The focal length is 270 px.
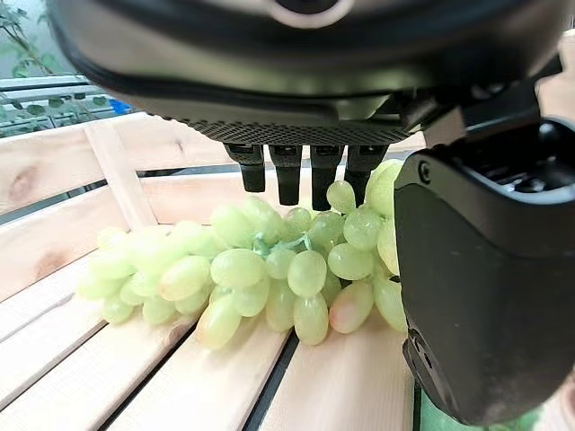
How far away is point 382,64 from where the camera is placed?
0.045 meters

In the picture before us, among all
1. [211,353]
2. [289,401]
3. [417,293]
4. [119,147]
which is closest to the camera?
[417,293]

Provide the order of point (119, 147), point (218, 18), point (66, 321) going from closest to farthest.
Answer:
point (218, 18), point (66, 321), point (119, 147)

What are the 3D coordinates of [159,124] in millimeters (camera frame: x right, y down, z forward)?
(-150, -105, 288)

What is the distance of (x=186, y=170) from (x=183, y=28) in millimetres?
287

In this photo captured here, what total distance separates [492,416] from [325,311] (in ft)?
0.316

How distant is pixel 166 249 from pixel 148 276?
19mm

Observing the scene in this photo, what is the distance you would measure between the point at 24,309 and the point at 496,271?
329 millimetres

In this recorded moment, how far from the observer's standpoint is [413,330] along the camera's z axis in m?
0.086

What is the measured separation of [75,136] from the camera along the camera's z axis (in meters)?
0.303

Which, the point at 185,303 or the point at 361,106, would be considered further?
the point at 185,303

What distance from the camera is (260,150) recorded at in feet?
0.407

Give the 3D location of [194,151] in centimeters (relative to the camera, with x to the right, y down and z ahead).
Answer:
(-11.3, -7.7, 28.8)

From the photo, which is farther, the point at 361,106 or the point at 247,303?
the point at 247,303

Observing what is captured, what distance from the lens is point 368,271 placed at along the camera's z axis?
0.489ft

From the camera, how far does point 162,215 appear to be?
1.136 ft

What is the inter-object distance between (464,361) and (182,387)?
0.448ft

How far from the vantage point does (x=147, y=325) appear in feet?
0.611

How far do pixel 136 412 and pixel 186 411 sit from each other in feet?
0.087

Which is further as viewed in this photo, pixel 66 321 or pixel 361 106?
pixel 66 321

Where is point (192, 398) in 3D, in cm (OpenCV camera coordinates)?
(-5.4, 8.5, 13.4)

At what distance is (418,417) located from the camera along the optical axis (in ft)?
0.364

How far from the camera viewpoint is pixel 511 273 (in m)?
0.047
